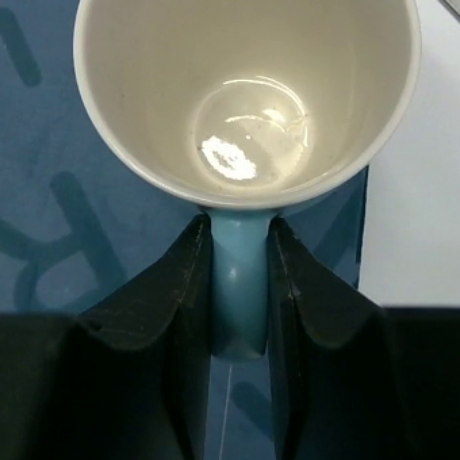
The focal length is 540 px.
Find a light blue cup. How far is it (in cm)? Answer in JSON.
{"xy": [248, 35], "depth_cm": 16.0}
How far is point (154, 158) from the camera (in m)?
0.139
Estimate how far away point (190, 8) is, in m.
0.148
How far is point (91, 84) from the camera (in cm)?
12.0
